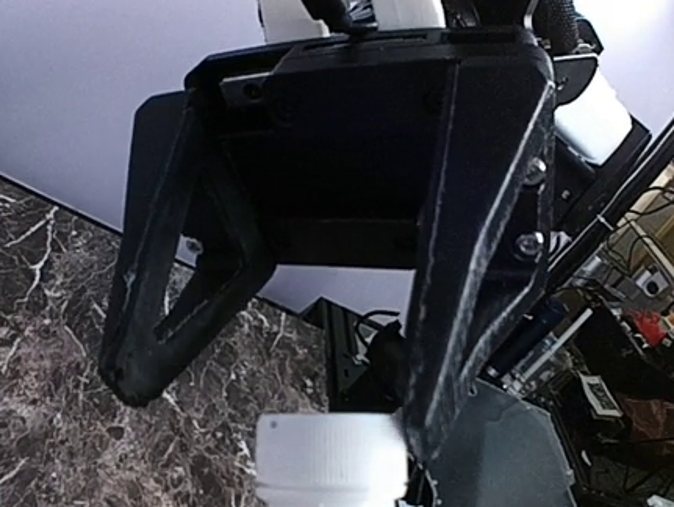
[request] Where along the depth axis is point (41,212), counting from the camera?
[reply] 23.8 in
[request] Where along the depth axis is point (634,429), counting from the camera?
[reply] 114.9 in
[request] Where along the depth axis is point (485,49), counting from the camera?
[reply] 4.7 in
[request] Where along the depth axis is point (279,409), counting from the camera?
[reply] 23.2 in
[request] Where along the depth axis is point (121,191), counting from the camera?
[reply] 28.3 in
